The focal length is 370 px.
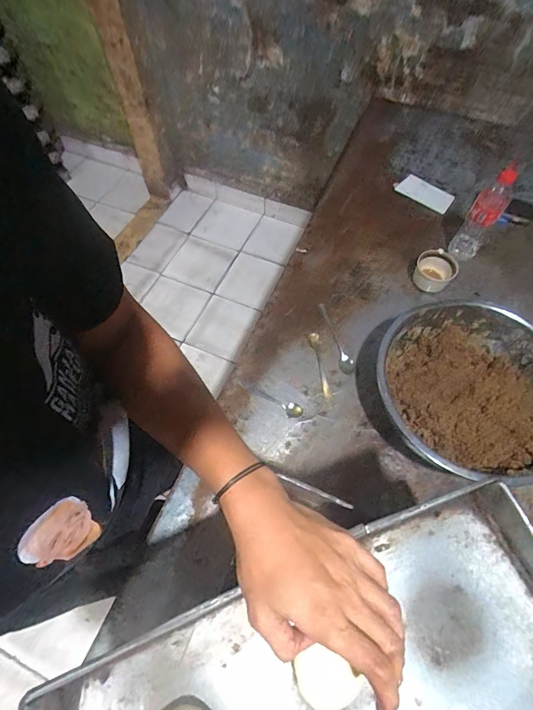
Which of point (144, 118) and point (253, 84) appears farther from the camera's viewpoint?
point (144, 118)

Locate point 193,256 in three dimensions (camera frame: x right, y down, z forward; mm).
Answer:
(-404, -546, 2072)

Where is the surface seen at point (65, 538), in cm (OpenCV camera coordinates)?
(-18.2, 16.6, 33.8)

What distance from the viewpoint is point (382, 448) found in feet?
2.41

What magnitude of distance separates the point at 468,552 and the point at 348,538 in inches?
6.33

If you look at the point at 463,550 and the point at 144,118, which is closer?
the point at 463,550

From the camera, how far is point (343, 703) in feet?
1.07

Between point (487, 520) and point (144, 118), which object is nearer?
point (487, 520)

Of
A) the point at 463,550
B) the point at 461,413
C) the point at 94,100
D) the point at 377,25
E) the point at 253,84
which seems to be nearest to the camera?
the point at 463,550

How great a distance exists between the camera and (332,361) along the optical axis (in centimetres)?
82.4

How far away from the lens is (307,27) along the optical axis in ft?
4.75

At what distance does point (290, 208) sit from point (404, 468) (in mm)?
1678

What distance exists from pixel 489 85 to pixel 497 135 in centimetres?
32.6

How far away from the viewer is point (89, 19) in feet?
5.25

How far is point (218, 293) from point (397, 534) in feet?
5.36

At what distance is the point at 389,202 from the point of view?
3.556ft

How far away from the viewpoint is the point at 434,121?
4.312ft

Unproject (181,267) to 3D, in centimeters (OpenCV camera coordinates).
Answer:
(-47.5, -49.0, 208.0)

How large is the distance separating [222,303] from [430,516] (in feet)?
5.24

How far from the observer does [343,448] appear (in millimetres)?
733

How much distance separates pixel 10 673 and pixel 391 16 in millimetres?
2586

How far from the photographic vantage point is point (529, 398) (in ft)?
2.36

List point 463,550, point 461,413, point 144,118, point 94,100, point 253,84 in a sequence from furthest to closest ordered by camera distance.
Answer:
point 94,100, point 144,118, point 253,84, point 461,413, point 463,550
